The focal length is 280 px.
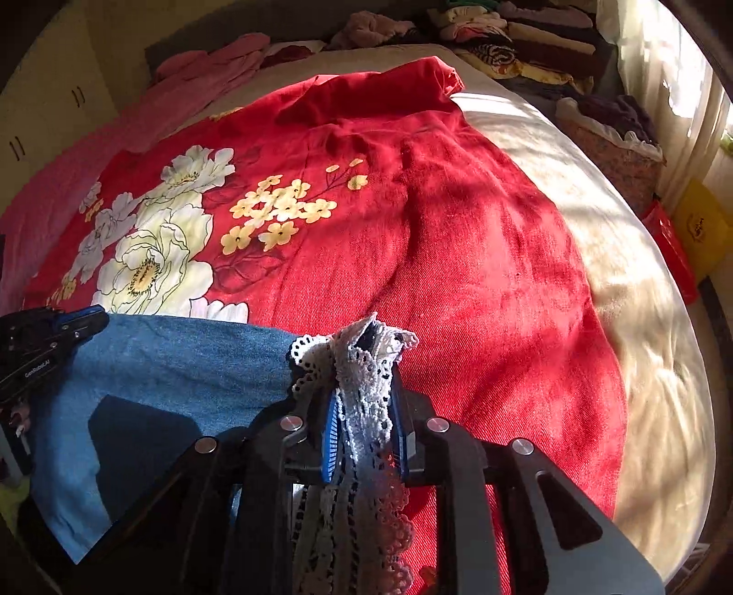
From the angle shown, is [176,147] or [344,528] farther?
[176,147]

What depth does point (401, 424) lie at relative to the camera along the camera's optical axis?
7.6cm

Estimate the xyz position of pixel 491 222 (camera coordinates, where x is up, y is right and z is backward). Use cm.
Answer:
(4.6, 7.4, -14.7)

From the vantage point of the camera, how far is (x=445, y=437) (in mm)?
68

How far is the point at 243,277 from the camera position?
0.17 meters

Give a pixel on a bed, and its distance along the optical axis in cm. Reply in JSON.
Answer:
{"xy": [595, 256], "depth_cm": 14.7}

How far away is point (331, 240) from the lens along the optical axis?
174 millimetres

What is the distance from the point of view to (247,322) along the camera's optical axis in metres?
0.14

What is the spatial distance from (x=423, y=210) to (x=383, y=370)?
11.4 cm

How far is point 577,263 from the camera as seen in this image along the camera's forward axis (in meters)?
0.14

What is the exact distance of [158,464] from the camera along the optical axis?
96 millimetres

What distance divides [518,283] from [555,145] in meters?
0.28

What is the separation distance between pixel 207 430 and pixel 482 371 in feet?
0.42

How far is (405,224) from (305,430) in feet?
0.44

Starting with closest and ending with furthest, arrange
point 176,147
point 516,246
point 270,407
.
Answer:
1. point 270,407
2. point 516,246
3. point 176,147

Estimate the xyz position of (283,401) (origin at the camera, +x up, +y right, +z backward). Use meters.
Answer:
(-0.044, -0.035, -0.114)

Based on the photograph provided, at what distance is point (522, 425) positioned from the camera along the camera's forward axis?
0.10 metres

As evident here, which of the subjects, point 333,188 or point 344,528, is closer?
point 344,528
